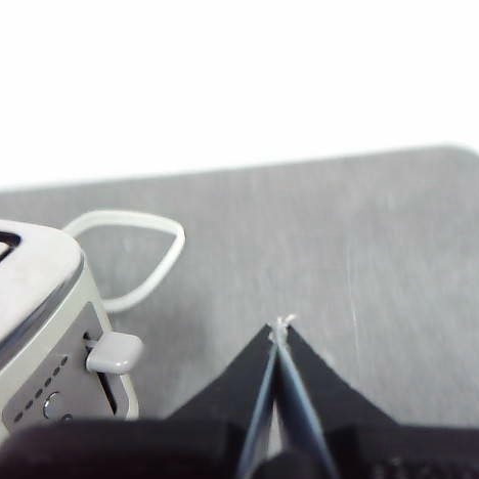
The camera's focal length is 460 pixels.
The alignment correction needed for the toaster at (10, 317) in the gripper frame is 13.8 cm left and 4.6 cm down.
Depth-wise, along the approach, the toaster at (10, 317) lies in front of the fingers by 8.9 cm.
